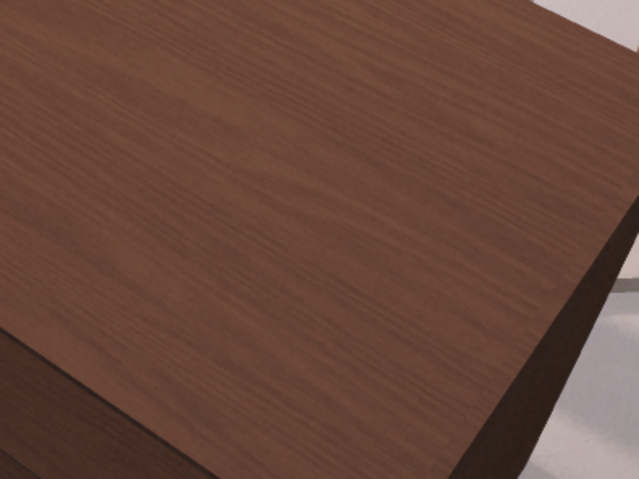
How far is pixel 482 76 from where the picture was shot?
0.368 metres

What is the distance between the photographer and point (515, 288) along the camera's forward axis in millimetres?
322

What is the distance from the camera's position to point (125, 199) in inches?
13.28

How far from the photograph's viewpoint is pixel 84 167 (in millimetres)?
344

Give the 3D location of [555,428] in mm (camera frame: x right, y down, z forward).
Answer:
(142, 114, 652)

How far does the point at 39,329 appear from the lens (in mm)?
312

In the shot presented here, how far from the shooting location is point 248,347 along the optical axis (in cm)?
31.0

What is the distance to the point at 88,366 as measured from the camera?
305mm

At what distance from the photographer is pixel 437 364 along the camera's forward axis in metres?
0.308

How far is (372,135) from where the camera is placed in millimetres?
353
